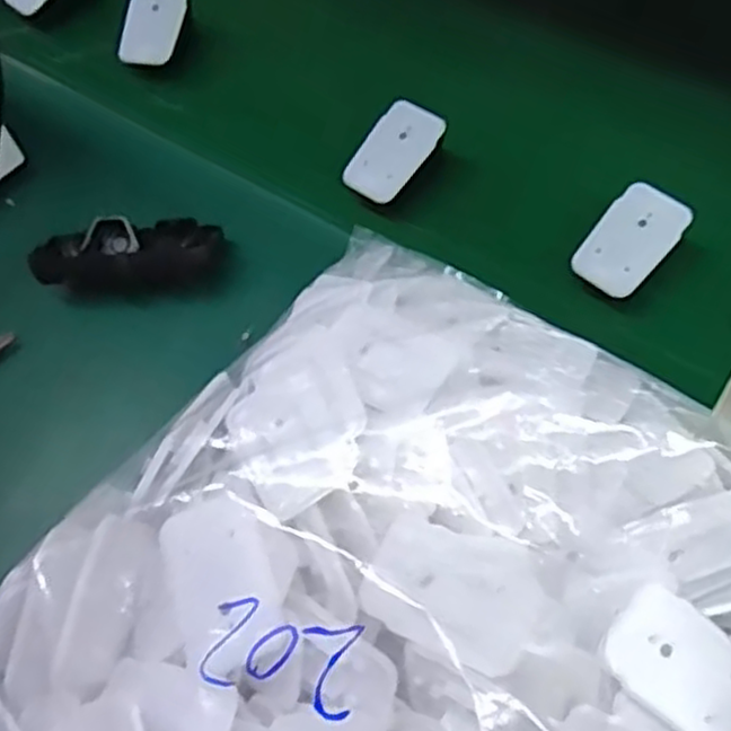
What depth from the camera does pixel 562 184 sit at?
0.720 metres

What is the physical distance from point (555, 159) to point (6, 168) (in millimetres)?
441

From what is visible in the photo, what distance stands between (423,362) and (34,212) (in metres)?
0.348

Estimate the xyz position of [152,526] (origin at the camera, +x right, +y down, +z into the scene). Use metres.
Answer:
(-0.089, 0.068, 0.351)

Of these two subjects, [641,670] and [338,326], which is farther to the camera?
[338,326]

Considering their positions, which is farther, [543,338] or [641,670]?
[543,338]

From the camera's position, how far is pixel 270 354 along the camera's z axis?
39.8cm

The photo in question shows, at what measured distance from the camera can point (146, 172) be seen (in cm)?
64.0

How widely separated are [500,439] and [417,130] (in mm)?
263

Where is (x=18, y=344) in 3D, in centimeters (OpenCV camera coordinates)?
(-20.9, -1.3, 50.7)

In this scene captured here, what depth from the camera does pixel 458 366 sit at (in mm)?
370

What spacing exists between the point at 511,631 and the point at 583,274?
9.17 inches

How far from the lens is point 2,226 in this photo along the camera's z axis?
55.8 cm

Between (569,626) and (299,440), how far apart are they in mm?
135

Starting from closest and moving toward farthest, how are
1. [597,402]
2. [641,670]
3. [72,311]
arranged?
[641,670]
[597,402]
[72,311]

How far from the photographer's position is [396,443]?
33.7 cm

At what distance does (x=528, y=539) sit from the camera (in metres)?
0.339

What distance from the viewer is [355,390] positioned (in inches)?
14.44

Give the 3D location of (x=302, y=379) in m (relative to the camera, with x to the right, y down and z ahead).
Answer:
(-0.028, 0.006, 0.375)

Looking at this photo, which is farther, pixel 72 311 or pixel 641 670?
pixel 72 311

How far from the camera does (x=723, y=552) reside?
35.4 centimetres

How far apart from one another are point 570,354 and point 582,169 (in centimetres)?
38.7

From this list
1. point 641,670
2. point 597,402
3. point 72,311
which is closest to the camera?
point 641,670
